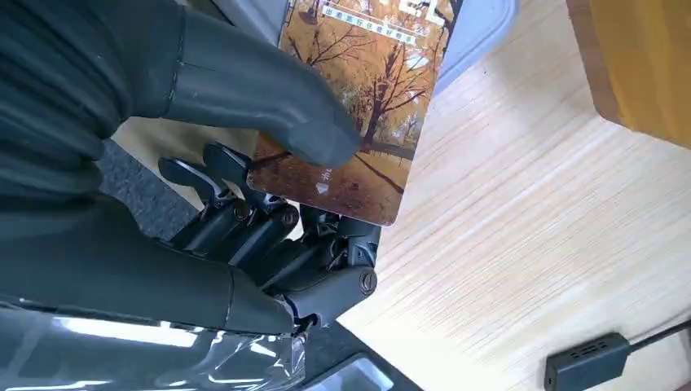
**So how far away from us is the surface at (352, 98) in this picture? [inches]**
5.0 inches

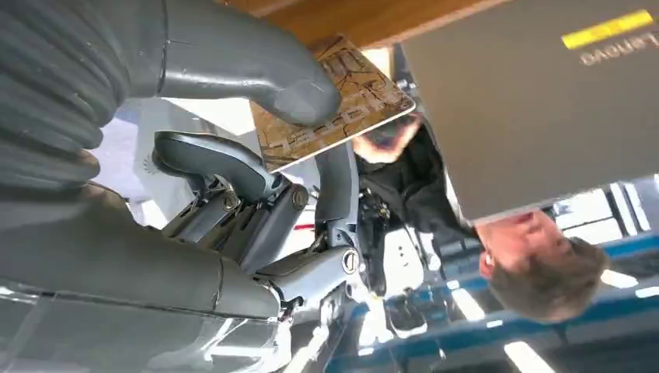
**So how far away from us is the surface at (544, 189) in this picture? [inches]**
11.7 inches

